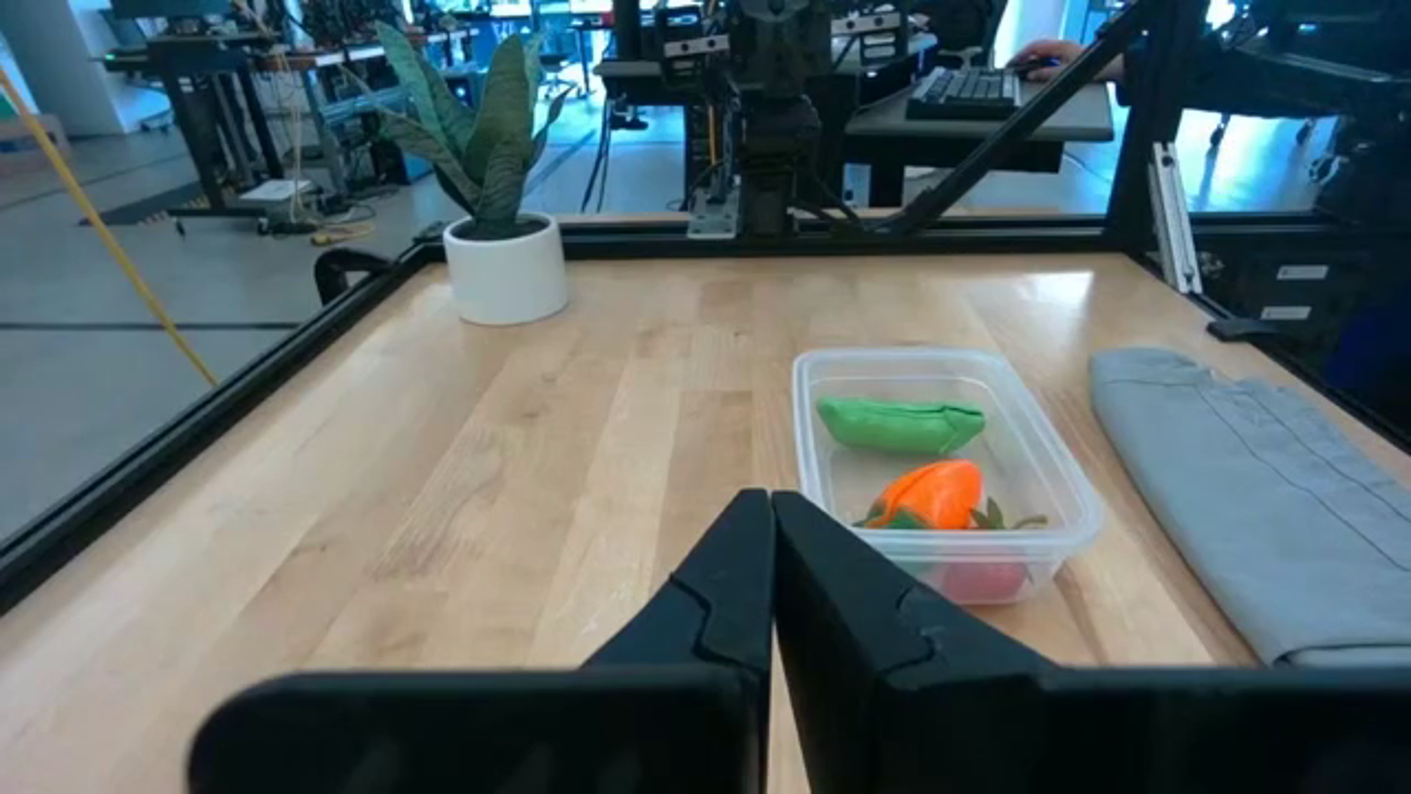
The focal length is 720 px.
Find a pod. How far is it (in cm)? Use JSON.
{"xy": [902, 415], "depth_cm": 40.4}
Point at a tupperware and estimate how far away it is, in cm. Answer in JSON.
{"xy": [944, 468], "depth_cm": 34.6}
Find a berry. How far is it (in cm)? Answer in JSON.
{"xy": [968, 578], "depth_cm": 29.8}
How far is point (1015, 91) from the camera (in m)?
1.033
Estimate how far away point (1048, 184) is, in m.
0.932
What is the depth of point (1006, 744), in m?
0.040
